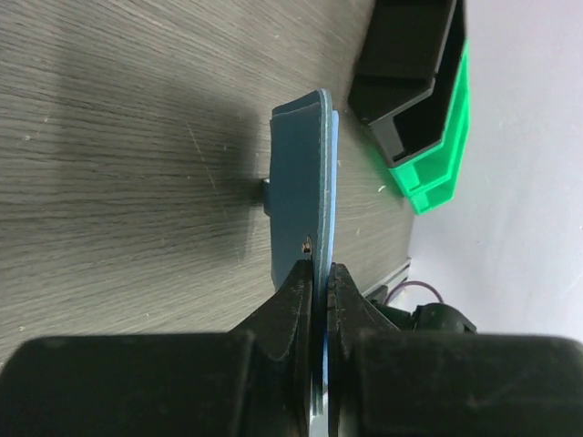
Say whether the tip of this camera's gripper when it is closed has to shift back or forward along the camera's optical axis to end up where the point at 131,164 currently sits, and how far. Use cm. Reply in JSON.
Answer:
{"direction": "forward", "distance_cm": 3.4}

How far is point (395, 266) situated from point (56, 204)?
2.145 feet

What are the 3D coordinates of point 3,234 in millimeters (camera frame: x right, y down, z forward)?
(-100, 6, 144)

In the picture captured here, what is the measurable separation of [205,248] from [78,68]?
4.62 inches

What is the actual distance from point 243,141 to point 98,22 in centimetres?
10.7

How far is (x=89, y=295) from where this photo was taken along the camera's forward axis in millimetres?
178

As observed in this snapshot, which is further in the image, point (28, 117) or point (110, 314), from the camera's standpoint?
point (110, 314)

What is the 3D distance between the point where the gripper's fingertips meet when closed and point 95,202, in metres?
0.098

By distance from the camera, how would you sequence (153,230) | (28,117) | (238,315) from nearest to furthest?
1. (28,117)
2. (153,230)
3. (238,315)

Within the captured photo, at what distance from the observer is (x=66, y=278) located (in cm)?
16.7

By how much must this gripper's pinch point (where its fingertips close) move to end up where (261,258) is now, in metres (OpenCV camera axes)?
(-0.032, 0.011, 0.150)

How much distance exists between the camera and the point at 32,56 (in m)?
0.140

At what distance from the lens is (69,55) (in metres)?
0.150

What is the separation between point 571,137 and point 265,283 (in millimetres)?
663

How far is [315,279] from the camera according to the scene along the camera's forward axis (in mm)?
118

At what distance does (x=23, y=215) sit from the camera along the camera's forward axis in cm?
14.8

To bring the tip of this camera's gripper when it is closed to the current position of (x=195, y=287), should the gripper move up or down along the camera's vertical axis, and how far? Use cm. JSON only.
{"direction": "down", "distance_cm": 2.2}

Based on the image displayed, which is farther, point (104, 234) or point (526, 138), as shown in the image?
point (526, 138)

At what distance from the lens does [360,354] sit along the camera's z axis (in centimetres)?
3.3

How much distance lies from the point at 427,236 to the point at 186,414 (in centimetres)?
83.3

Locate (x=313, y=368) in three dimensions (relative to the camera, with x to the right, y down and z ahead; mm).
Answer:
(6, 41, 106)

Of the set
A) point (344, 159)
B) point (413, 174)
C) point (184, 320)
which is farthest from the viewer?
point (413, 174)

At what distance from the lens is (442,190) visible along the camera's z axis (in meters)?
0.633

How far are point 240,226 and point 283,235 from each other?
120 millimetres

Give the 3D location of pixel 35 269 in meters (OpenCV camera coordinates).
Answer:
(-0.096, 0.019, 0.156)

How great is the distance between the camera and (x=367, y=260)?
557mm

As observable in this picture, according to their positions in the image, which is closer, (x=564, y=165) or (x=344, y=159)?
(x=344, y=159)
